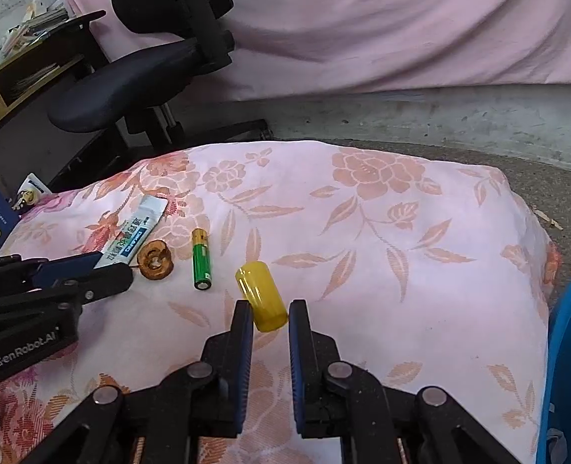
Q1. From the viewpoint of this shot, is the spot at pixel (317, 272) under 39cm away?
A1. yes

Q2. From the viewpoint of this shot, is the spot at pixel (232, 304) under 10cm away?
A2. no

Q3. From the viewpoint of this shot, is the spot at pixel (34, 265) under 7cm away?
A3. no

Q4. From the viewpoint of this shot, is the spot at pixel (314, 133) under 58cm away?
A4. no

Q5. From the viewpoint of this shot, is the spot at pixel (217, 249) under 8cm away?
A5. no

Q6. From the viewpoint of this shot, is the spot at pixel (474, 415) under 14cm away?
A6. yes

